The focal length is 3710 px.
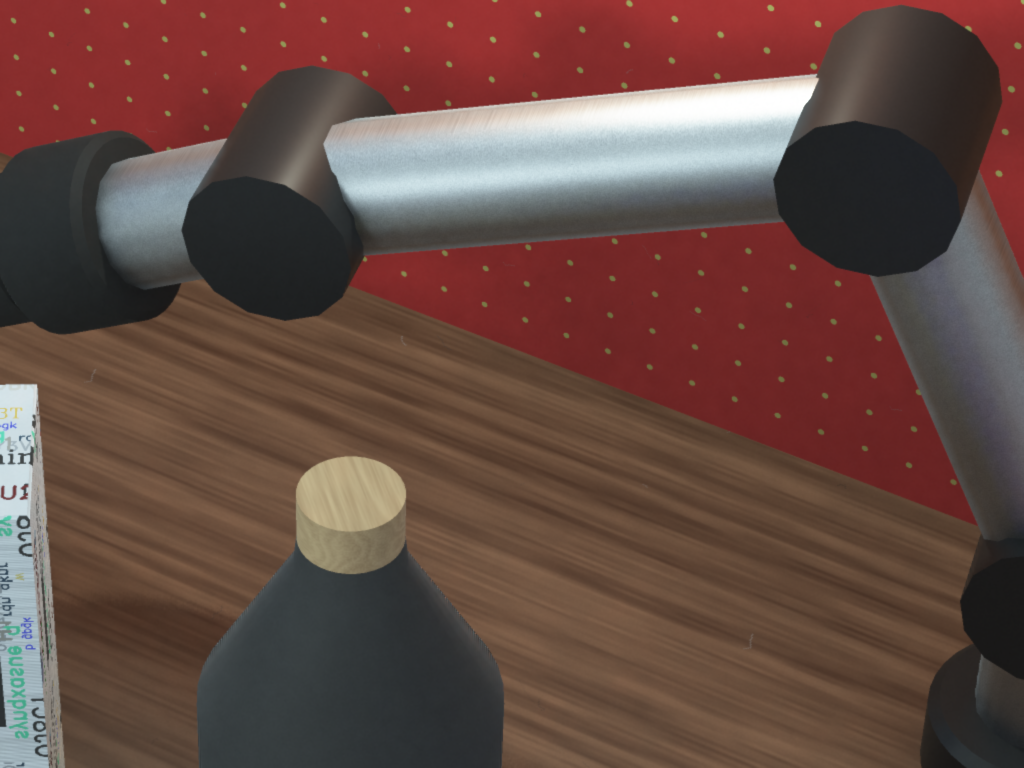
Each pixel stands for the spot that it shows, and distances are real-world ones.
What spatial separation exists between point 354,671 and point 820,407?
482 mm

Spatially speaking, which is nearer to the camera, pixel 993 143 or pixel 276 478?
pixel 993 143

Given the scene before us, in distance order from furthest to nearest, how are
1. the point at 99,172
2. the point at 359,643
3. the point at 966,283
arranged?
the point at 99,172
the point at 966,283
the point at 359,643

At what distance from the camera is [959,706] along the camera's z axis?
1338 mm

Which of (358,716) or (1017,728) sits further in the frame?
(1017,728)

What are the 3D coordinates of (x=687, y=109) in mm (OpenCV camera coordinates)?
(57, -89, 1206)

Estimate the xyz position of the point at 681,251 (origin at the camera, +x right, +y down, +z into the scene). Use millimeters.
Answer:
(66, -52, 1454)

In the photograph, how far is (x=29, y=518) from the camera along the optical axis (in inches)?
40.42

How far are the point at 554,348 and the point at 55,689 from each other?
43.3 centimetres

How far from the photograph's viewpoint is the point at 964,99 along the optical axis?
1184 millimetres

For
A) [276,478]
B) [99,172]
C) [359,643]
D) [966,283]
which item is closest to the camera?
[359,643]

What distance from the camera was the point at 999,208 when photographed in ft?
4.468

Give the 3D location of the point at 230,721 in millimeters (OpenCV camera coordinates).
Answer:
(-79, 95, 1038)

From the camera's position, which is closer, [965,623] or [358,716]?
[358,716]

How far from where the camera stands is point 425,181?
4.060 feet

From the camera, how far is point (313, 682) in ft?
3.347

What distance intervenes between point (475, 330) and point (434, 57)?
13.3cm

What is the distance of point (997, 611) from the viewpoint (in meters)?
1.271

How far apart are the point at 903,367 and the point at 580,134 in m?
0.260

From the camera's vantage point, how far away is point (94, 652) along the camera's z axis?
1394mm

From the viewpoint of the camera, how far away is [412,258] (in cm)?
153.2

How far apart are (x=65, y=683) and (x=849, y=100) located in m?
0.400

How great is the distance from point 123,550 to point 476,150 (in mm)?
285
